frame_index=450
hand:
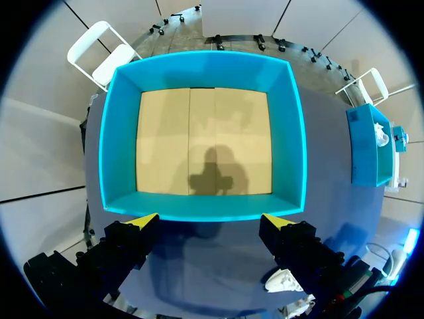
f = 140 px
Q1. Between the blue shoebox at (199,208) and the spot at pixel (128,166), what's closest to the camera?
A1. Looks like the blue shoebox at (199,208).

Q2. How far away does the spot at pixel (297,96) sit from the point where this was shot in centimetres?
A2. Looks like 20.4 cm.

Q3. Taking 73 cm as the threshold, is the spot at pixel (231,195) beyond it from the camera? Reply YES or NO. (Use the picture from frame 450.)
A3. NO

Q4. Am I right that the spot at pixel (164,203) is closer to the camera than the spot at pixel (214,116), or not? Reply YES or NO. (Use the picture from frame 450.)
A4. YES

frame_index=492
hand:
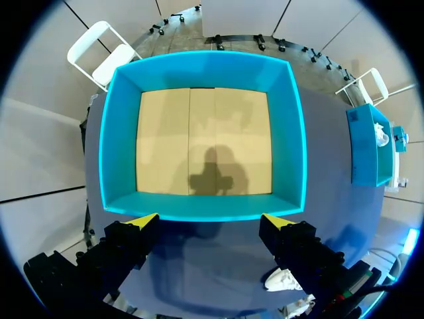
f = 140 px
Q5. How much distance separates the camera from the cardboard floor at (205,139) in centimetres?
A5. Close to 33.8 cm.

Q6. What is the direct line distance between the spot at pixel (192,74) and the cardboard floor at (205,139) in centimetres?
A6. 16.3 cm or so.

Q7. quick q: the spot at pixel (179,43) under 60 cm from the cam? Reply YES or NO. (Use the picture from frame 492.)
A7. NO

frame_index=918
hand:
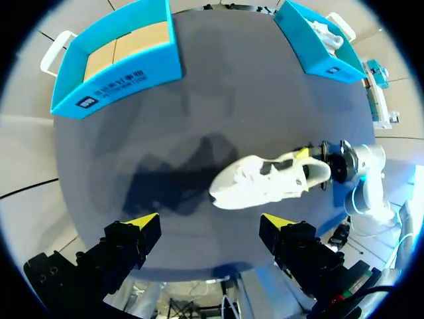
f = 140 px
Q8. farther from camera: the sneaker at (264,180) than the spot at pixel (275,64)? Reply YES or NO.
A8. NO

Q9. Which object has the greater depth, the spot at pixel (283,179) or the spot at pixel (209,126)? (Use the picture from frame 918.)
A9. The spot at pixel (209,126) is further.

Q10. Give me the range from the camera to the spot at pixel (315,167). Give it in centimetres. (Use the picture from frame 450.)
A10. Depth: 34.5 cm.

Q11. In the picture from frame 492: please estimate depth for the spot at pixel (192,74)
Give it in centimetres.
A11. I'd say 27.8 cm.

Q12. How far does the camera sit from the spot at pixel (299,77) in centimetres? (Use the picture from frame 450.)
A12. The depth is 110.8 cm.

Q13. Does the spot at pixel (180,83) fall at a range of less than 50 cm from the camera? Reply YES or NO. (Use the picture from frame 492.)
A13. YES

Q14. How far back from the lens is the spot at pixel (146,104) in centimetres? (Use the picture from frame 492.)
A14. Roughly 33.5 cm from the viewpoint.

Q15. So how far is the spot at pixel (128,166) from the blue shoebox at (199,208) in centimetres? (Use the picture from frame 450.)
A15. They're about 20.4 cm apart.

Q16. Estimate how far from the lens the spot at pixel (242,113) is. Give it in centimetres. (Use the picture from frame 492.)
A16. 33.7 cm from the camera.

